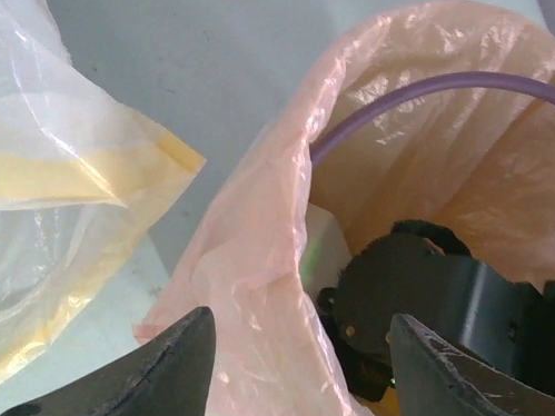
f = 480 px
fingers to the bag at (x=264, y=277) forward along the tool axis = 26 mm
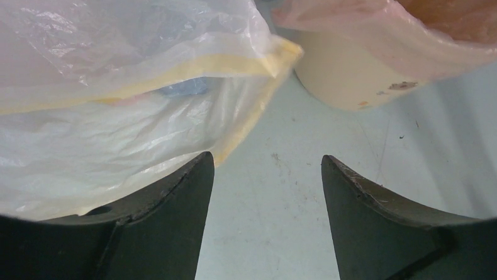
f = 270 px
fingers to the bag at (x=377, y=21) forward along the tool axis = 157 mm
